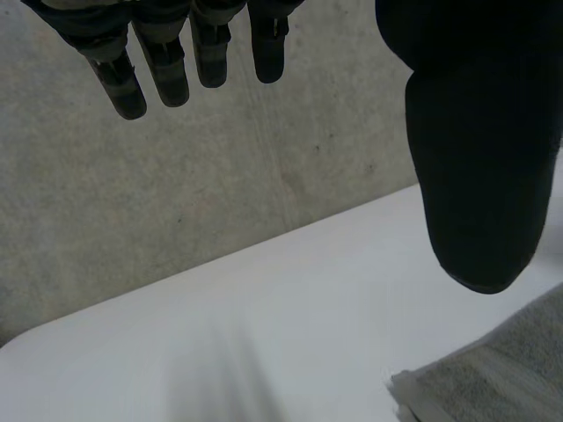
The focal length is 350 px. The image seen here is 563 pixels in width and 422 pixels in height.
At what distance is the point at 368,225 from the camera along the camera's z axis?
2.194 ft

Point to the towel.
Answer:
[493,374]

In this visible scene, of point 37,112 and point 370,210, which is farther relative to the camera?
point 370,210

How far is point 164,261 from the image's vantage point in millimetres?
668

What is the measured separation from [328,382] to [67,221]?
516mm

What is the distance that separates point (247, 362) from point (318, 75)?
21.39 inches

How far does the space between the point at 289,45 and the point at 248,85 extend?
0.11m

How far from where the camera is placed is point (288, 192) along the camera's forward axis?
72.0 cm

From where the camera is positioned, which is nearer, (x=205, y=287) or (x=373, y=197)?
(x=205, y=287)

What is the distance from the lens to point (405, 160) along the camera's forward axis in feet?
2.61

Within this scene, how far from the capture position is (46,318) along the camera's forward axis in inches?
24.36

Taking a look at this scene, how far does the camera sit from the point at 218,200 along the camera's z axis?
67.6cm

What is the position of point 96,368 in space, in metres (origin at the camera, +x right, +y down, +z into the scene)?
(-0.245, 0.204, 0.450)

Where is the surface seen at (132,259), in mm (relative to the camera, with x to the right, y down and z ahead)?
(-282, 86, 647)

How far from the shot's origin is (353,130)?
2.413 feet

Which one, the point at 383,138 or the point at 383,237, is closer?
the point at 383,237

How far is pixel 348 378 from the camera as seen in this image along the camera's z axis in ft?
1.11

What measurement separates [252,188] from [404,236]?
302mm
